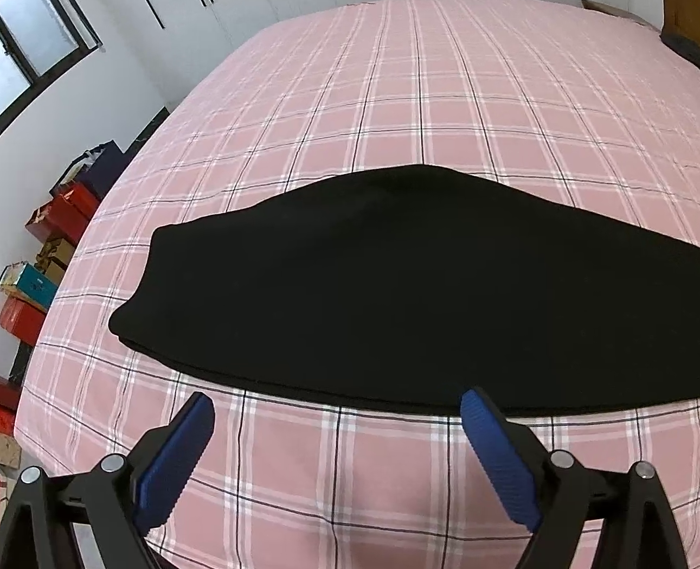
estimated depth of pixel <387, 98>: 51.3 cm
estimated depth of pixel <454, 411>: 23.8 cm
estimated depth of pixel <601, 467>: 18.2 cm
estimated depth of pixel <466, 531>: 18.8 cm
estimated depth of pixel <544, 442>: 20.9 cm
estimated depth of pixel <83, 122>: 169.1 cm
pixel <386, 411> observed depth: 25.4 cm
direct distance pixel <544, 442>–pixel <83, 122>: 291.8 cm
